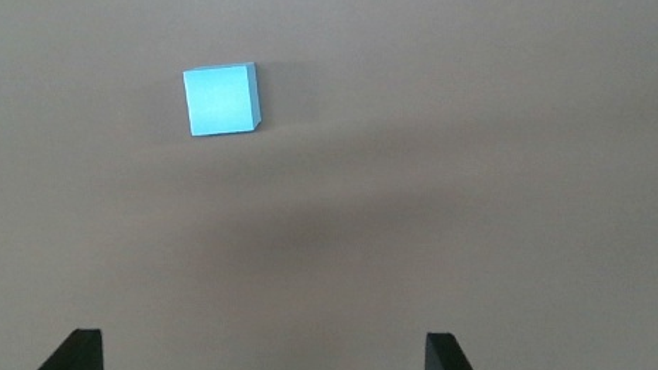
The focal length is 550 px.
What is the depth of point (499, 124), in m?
0.566
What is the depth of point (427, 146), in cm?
57.2
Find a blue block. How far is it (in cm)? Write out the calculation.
Pixel: (222, 93)
Opposite edges: (187, 103), (258, 95)
Size in the image = sqrt((258 - 187)**2 + (103 - 95)**2) = 71 px
Physical size ~ 6.7 cm
Depth = focal length * physical size / size in the image = 550 * 6.7 / 71 = 51.9 cm
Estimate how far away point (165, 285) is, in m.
0.608
